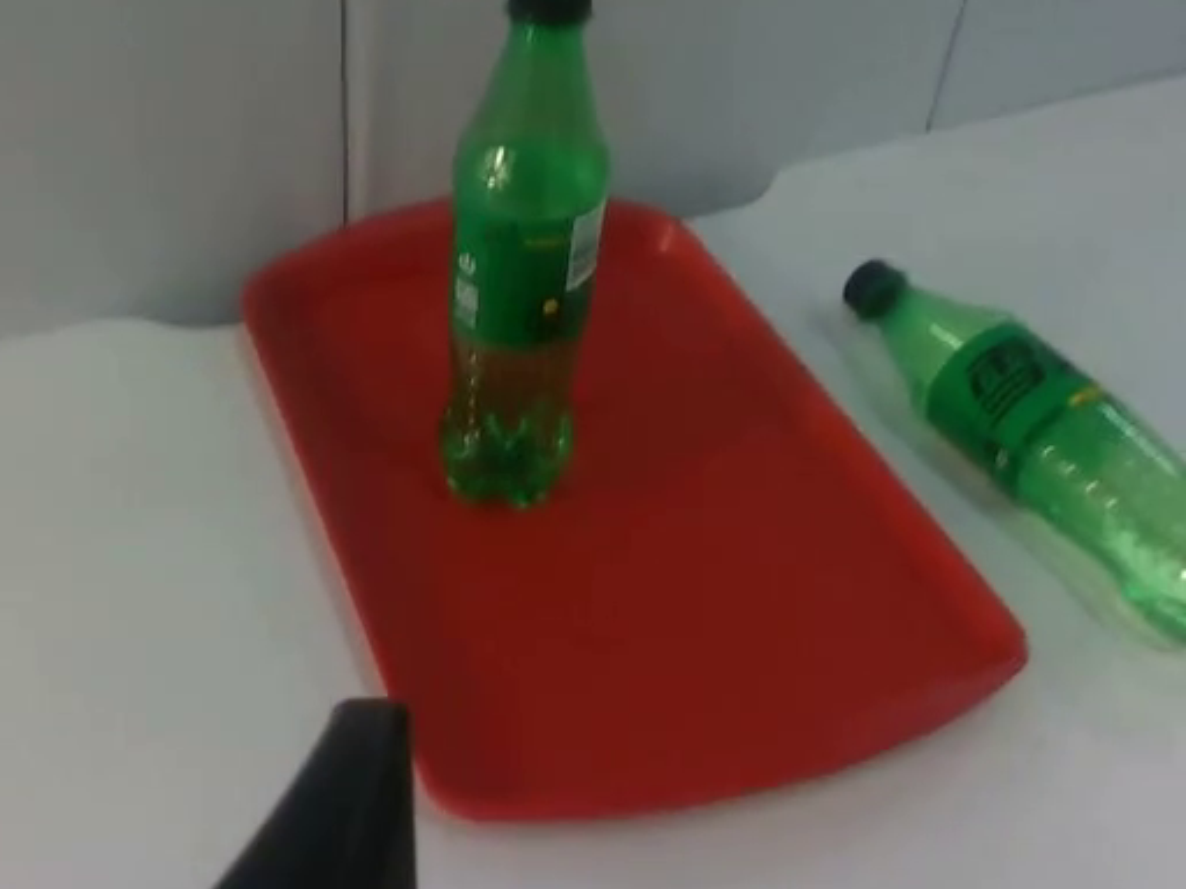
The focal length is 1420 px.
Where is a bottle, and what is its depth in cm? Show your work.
Pixel: (532, 156)
Opposite edges: (455, 223), (598, 230)
Size in pixels = sqrt((598 - 455)**2 + (230 - 223)**2) = 143 px
Real size ~ 5.5 cm
Distance from the camera = focal length * real size / size in pixels = 1420 * 5.5 / 143 = 54.6 cm
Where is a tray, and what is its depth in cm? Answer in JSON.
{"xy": [729, 611], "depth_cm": 59.3}
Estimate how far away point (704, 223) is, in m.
0.824
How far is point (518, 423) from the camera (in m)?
0.604
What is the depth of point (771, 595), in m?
0.602
